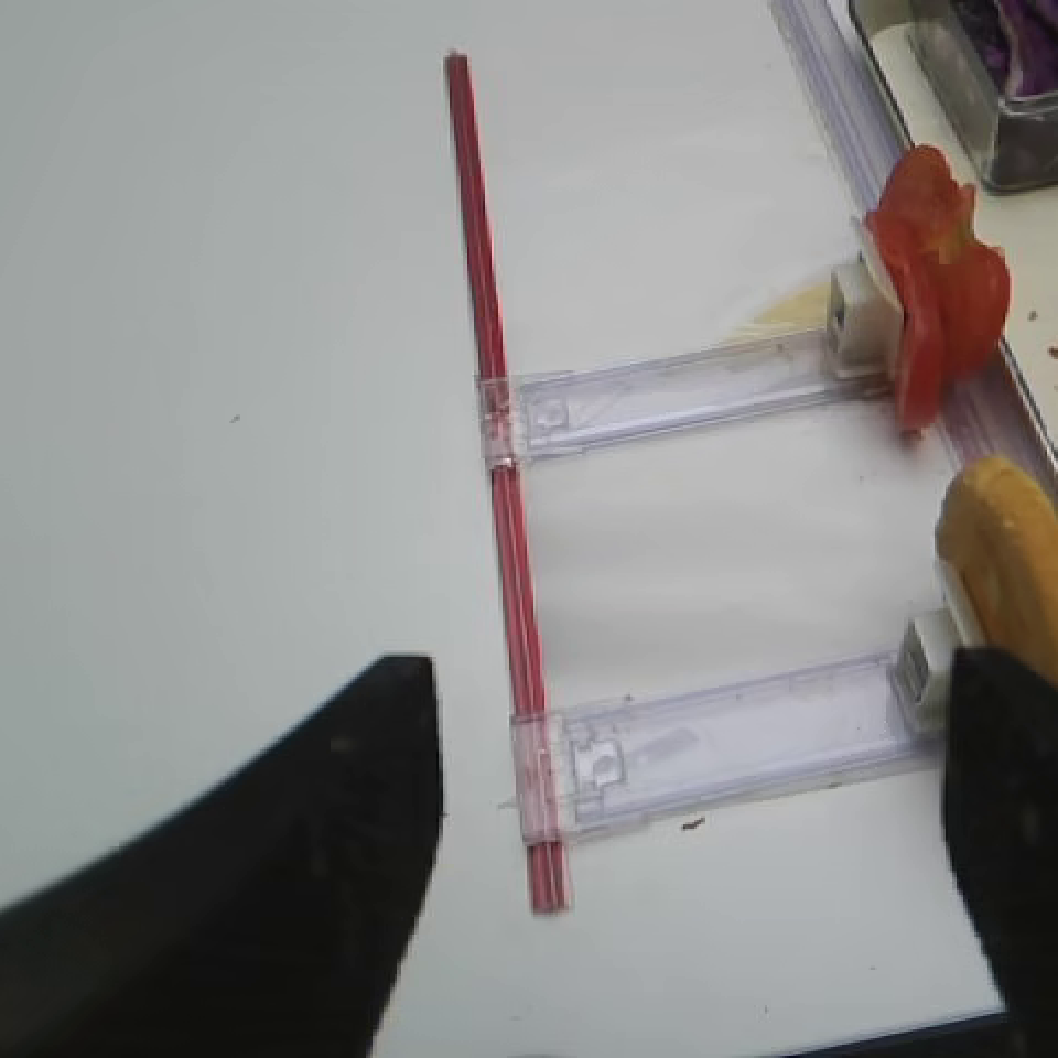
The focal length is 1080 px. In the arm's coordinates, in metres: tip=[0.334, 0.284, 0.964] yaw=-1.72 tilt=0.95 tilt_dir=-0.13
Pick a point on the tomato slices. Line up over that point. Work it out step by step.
Tomato slices: pixel (937, 298)
Where the gripper would land: (706, 1001)
Error right in the picture ≈ 0.083 m
Error up in the picture ≈ 0.211 m
Picture right, in the arm's axes = (cos(yaw), sin(yaw)) = (cos(-1.72), sin(-1.72)) = (-0.149, -0.989)
Picture up, in the arm's axes = (-sin(yaw), cos(yaw)) = (0.989, -0.149)
Move = error right × picture right + error up × picture up = 0.083 × (-0.149, -0.989) + 0.211 × (0.989, -0.149) = (0.196, -0.114) m
New position = tip + move = (0.334, 0.284) + (0.196, -0.114) = (0.530, 0.170) m
Length of the move = √(0.196² + (-0.114)²) = 0.227 m
Lined up already (within 0.02 m)? 0.227 ≥ 0.02, so no
